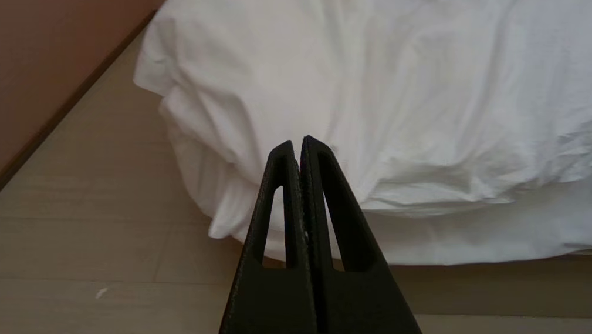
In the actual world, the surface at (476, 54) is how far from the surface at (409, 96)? 98mm
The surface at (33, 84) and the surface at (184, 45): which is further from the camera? The surface at (33, 84)
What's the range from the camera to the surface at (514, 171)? 452mm
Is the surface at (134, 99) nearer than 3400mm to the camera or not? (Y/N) Y
